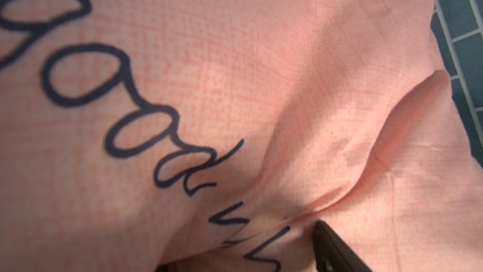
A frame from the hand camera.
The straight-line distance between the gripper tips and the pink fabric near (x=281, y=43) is 0.079 meters.
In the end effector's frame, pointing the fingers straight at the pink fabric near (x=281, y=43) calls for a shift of 0.016 meters to the right and 0.074 meters up.
